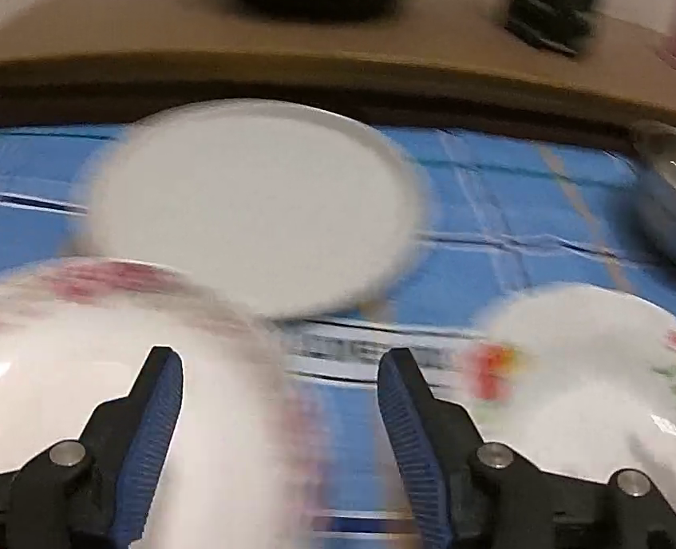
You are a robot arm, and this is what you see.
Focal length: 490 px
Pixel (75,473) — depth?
About 0.067 m.

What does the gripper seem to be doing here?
It seems to be reaching over a table setting to handle the dishes.

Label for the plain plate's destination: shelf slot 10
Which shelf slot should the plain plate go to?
It should go to shelf slot 10.

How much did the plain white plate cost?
I can't tell its price from the photo.

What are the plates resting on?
A blue patterned cloth

